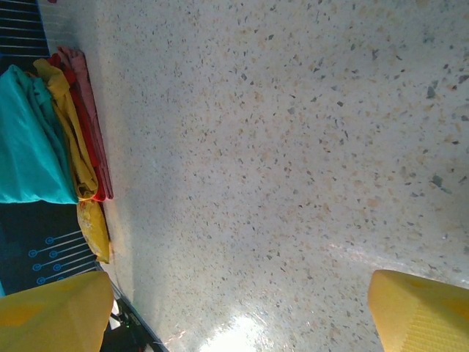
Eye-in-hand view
Before grasping the cloth @ (72, 59), what lateral and vertical alignment move is needed? Answer in a sentence. Move 235 mm to the left and 47 mm up.
Given the gripper's current pointing direction, how far ahead of the fingertips is the fabric @ (34, 170)? Tell me briefly. Around 304 mm forward.
Sideways, where's the fabric @ (34, 170) compared to the fingertips? Tell me briefly. Something like 293 mm to the left.
The cloth @ (72, 59) — depth? Answer in a sentence. I'd say 403 mm.
